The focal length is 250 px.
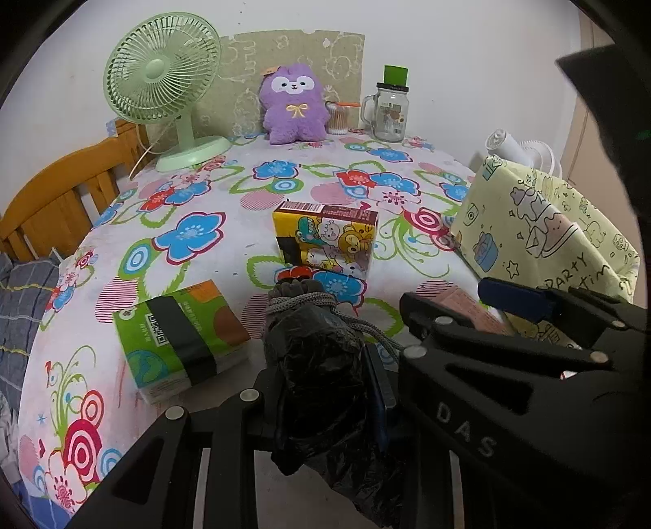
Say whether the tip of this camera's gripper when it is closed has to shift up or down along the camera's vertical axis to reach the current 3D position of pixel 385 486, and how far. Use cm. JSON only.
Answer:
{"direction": "down", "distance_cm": 3.9}

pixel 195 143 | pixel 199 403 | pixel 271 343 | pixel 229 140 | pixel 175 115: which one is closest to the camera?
pixel 271 343

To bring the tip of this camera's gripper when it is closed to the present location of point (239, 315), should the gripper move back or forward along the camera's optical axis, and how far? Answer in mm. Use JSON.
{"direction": "forward", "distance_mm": 37}

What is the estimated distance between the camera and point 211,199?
0.933 feet

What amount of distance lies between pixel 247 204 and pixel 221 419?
25.6cm

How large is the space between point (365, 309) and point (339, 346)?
3.92 inches

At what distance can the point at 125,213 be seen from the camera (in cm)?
27.4

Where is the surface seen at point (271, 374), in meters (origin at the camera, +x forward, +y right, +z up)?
(0.084, -0.020, -0.032)

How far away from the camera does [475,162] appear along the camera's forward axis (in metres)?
0.710

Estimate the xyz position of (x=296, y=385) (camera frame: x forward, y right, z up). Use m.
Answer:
(0.074, -0.010, -0.032)

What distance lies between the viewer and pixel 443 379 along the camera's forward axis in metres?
0.055

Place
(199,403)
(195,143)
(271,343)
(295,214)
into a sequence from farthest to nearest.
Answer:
(195,143), (295,214), (199,403), (271,343)

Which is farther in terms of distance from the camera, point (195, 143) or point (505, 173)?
point (195, 143)

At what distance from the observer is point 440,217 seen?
0.265 metres

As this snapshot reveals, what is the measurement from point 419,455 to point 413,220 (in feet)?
0.822

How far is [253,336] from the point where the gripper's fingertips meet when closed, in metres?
0.055

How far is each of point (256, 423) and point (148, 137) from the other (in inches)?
27.86

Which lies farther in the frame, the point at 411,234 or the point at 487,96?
the point at 487,96

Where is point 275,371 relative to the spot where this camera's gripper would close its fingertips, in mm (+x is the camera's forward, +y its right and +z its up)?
(-46, -19, 4)

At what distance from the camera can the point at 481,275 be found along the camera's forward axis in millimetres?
192

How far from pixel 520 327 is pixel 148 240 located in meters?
0.372

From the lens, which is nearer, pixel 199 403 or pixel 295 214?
pixel 199 403

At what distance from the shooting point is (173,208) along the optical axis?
0.894 ft

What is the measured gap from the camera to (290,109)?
405 mm

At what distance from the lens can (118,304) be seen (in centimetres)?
16.6

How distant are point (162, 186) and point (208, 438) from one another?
418mm

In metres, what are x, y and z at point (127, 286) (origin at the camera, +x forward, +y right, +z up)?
(0.181, -0.191, -0.002)
